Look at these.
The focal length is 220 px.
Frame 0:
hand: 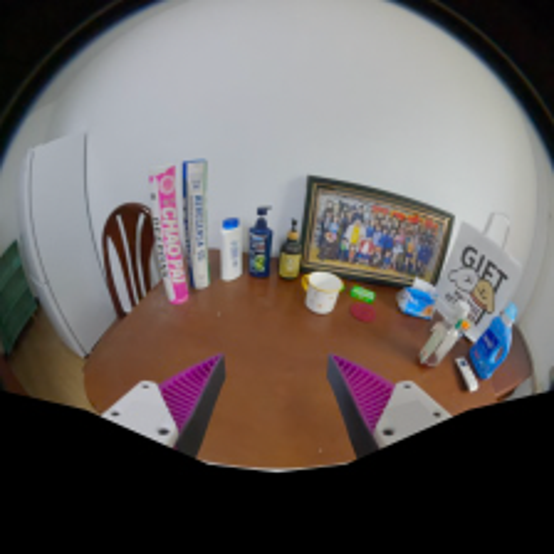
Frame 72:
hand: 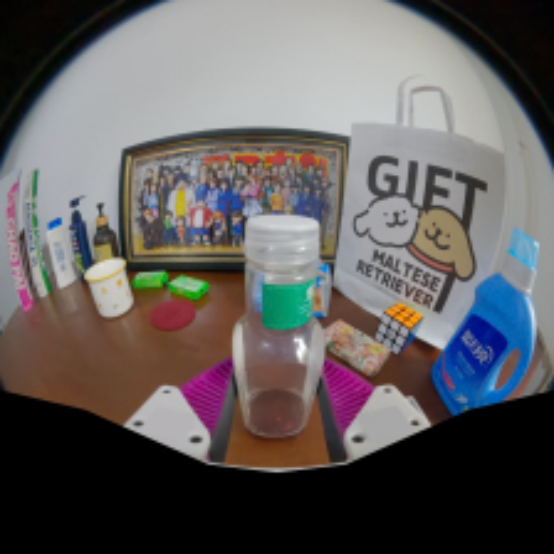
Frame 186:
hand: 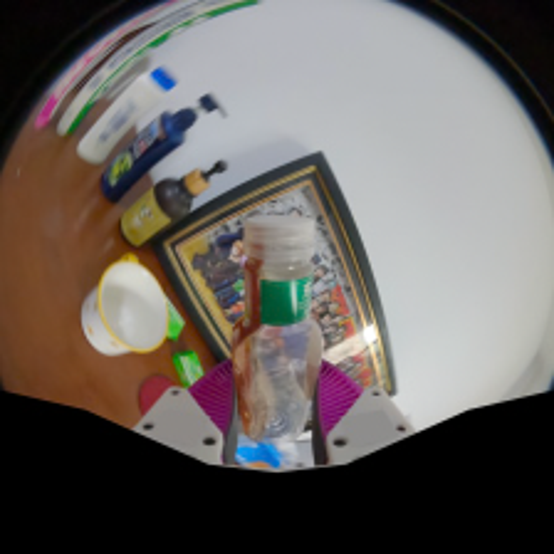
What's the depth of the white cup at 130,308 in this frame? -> 9.2 inches.
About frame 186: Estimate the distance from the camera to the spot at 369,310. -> 15.7 inches.
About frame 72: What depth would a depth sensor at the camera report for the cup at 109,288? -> 11.5 inches.
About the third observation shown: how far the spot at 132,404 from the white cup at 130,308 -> 5.2 inches.
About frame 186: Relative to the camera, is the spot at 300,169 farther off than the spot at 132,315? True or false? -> True.
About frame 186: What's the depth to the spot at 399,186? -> 14.4 inches.
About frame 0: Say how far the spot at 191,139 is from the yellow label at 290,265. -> 24.6 inches.
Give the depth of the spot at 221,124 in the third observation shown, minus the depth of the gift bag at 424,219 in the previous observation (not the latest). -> 3.7 inches.
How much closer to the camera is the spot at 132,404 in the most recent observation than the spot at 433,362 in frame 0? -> 9.2 inches.
